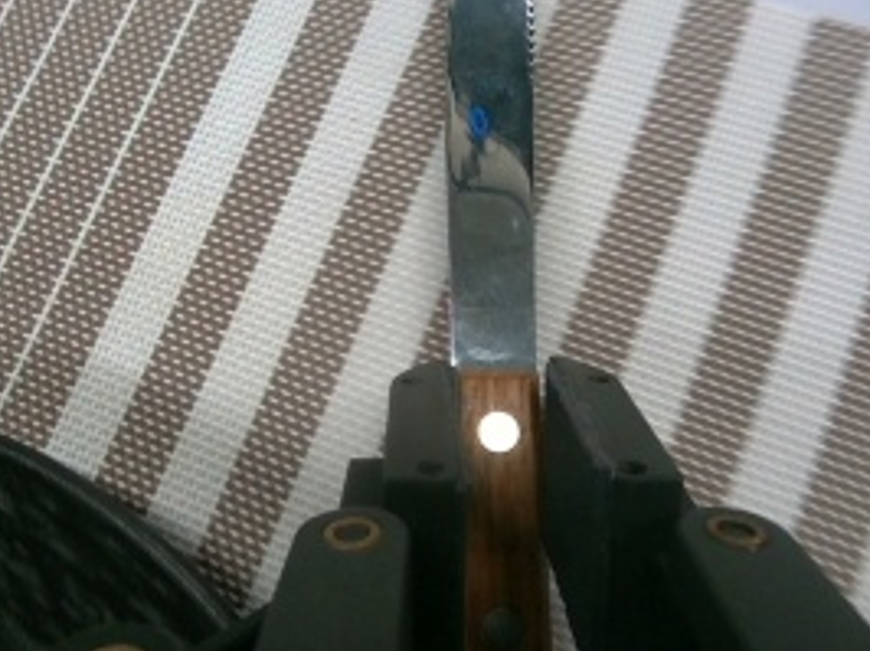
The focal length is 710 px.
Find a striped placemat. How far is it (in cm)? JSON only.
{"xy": [96, 191], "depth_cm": 13.6}
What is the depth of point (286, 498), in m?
0.122
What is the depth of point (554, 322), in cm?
12.4
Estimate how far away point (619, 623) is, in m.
0.073
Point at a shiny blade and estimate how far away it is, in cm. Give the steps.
Location: (485, 240)
Opposite edges: (449, 178), (531, 177)
Size in the image = sqrt((531 - 449)^2 + (178 - 177)^2) = 82 px
Physical size: about 1.1 cm
Distance from the camera = focal length * physical size / size in the image = 710 * 1.1 / 82 = 9.5 cm
